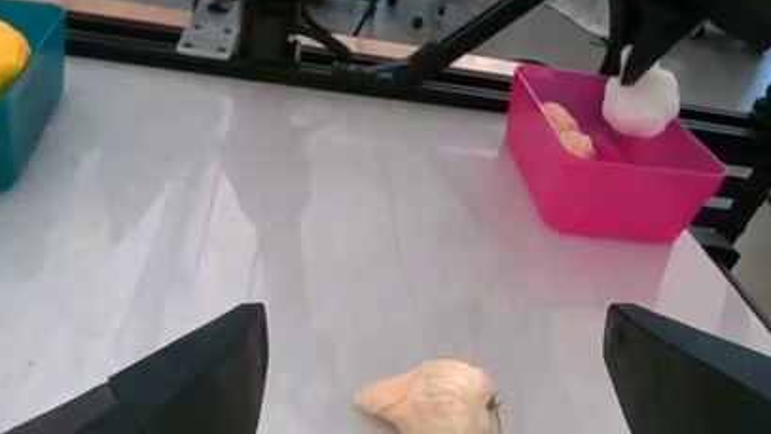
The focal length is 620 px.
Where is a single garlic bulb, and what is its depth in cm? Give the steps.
Location: (430, 400)
Opposite edges: (355, 404), (499, 404)
Size in pixels = 499 - 355 = 144 px
Actual size ≈ 7.0 cm
Depth = focal length · actual size / size in pixels = 620 · 7.0 / 144 = 30.1 cm
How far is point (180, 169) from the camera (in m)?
0.452
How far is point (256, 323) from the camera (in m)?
0.100
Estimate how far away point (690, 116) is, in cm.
71.8
